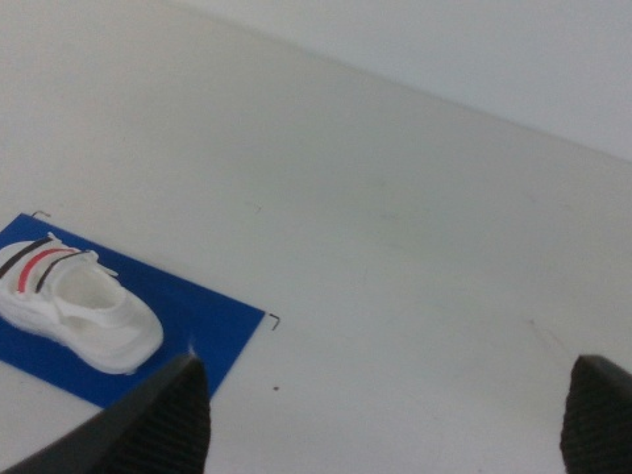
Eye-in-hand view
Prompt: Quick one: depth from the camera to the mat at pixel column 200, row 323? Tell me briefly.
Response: 41.2 centimeters from the camera.

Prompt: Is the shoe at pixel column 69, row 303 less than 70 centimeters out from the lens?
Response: yes

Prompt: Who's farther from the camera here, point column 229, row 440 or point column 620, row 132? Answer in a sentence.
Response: Point column 620, row 132 is more distant.

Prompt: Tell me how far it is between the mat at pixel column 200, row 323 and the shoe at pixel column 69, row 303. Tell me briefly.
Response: Around 8.5 centimeters.

